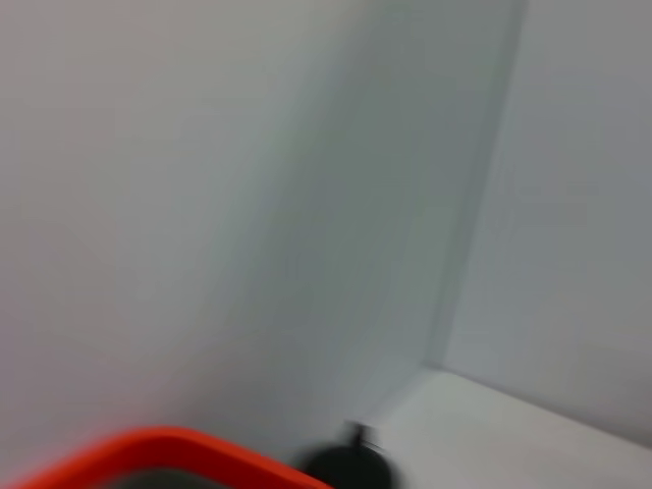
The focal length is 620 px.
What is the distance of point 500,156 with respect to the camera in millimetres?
721

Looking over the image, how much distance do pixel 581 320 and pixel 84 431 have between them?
579 mm

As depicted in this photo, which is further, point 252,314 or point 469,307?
point 469,307

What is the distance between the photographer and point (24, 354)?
0.31 metres

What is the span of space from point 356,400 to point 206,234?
1.182ft

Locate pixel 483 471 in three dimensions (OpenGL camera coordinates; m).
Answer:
(0.174, -0.236, -0.664)

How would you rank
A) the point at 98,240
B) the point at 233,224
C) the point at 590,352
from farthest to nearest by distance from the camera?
1. the point at 590,352
2. the point at 233,224
3. the point at 98,240

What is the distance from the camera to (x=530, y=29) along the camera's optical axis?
66.8 centimetres

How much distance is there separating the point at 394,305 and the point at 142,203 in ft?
1.31

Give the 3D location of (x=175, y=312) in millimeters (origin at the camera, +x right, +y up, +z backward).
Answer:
(-90, -40, -388)

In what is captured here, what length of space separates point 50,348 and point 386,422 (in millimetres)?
486

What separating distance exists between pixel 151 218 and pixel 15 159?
3.44 inches

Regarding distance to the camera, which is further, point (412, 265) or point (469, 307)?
point (469, 307)

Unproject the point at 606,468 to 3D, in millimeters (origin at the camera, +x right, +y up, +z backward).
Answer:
(315, -241, -688)

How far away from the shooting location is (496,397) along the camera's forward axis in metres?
0.80

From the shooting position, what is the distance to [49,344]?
317mm

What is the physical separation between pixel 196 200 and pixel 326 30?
14.8 centimetres

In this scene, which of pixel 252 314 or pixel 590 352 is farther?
pixel 590 352

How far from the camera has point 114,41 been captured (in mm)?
288

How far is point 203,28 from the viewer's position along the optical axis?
0.33 m

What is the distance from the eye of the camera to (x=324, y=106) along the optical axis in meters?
0.45

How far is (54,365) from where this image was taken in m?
0.32

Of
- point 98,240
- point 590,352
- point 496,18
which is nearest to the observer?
point 98,240
